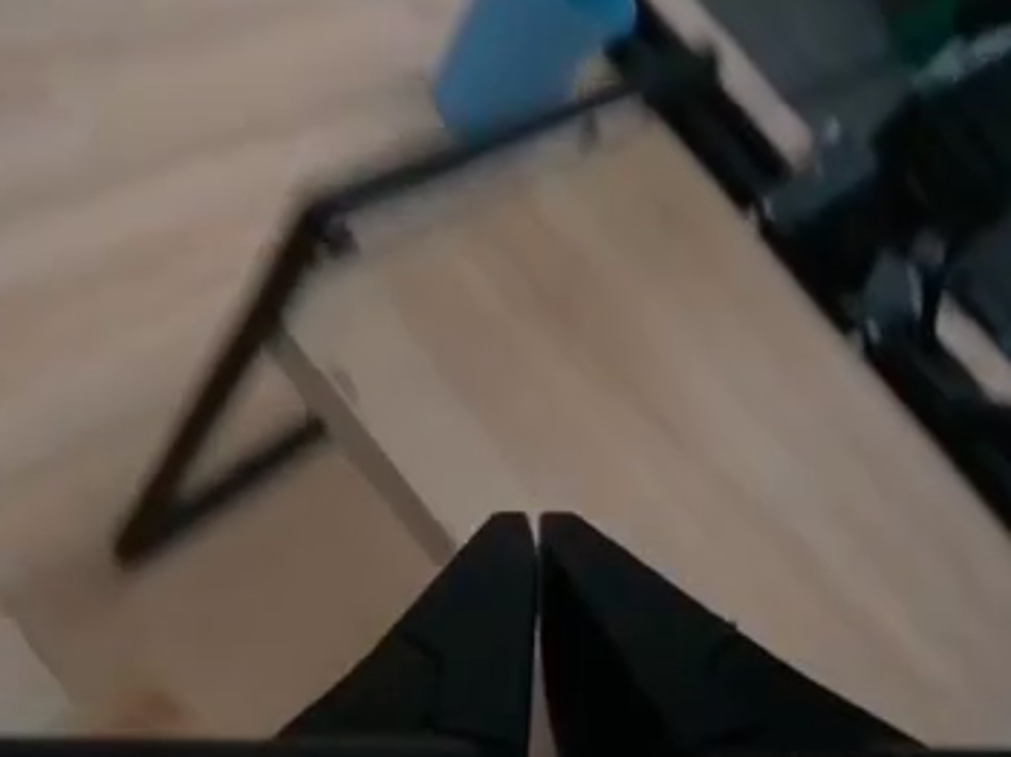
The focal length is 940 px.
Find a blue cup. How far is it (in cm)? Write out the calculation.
Position in the image: (550, 7)
Opposite edges: (472, 5), (585, 61)
Size in pixels = sqrt((585 - 472)**2 + (61 - 5)**2) = 126 px
True size ~ 6.5 cm
Depth = focal length * true size / size in pixels = 940 * 6.5 / 126 = 48.5 cm
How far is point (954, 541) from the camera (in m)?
0.31
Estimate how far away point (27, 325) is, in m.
0.33
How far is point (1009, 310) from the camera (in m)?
2.20
